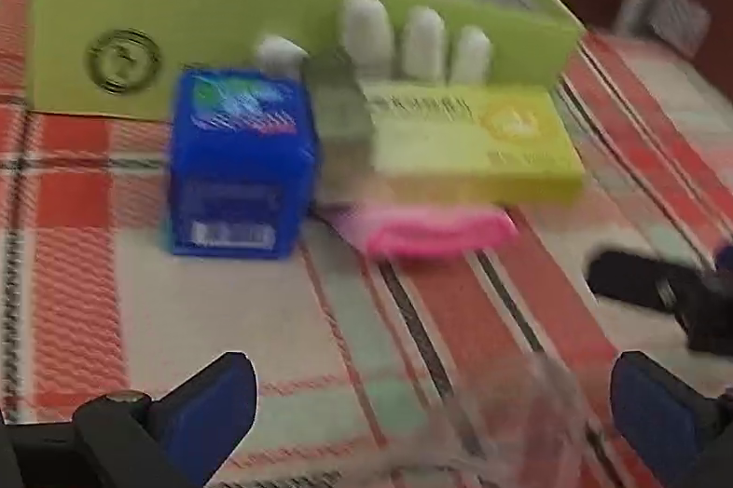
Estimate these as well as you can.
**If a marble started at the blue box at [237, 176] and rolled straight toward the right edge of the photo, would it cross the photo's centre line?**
yes

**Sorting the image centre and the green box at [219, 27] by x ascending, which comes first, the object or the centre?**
the object

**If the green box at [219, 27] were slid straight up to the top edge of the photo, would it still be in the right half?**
no

